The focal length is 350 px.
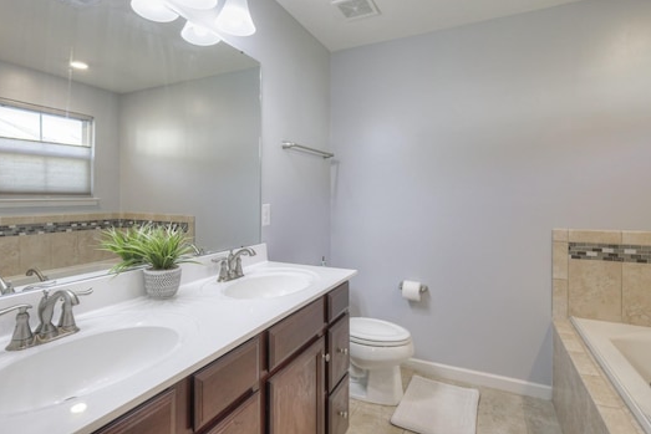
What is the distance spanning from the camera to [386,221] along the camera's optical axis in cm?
258

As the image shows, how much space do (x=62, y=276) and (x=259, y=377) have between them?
0.69 metres

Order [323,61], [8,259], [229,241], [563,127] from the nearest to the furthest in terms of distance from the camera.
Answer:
[8,259] → [229,241] → [563,127] → [323,61]

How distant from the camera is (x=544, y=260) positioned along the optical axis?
2198 mm

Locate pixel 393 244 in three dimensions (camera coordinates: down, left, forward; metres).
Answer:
(0.20, -0.49, 2.57)

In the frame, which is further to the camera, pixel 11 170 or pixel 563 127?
pixel 563 127

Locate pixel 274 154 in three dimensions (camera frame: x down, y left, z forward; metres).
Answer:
(-0.37, 0.30, 2.01)

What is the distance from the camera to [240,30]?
1.53 m

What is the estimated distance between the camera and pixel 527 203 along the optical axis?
2212mm

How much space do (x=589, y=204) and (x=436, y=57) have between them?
1.33 meters

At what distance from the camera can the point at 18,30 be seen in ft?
3.07

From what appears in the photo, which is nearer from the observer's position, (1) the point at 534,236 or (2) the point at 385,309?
(1) the point at 534,236

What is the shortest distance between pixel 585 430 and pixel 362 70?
241 centimetres

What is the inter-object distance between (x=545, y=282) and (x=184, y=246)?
6.90ft

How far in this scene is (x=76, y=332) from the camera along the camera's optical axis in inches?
36.9

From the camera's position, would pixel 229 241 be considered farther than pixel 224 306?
Yes

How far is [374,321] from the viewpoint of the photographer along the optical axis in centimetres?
235

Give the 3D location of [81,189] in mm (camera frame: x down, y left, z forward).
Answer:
(-93, 819, 1128)

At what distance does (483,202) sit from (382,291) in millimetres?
943

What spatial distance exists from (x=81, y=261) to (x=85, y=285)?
9 cm

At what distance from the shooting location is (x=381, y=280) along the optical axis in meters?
2.62

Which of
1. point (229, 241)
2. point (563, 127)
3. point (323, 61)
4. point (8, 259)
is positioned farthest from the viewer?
point (323, 61)

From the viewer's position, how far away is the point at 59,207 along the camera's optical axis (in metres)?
1.07
